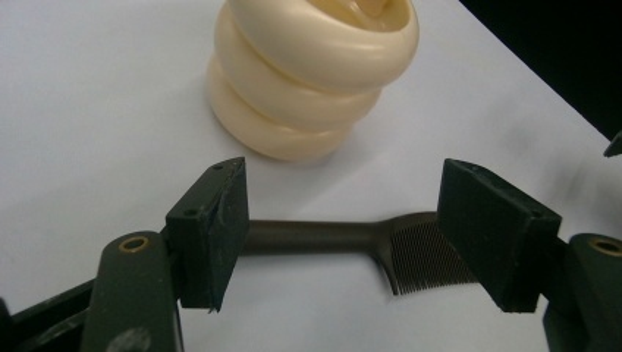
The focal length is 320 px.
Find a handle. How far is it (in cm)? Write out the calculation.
Position in the image: (277, 238)
Edges: (311, 222), (311, 253)
Apparent span = 253 − 222 = 31 px
True span ≈ 1.7 cm
Depth = focal length × true span ÷ apparent span = 320 × 1.7 ÷ 31 = 17.5 cm
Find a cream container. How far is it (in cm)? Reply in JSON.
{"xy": [310, 55], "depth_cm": 13.4}
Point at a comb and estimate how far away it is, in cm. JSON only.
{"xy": [402, 241], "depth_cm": 20.7}
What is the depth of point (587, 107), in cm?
48.0
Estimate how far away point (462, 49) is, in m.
0.39
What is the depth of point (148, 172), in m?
0.17
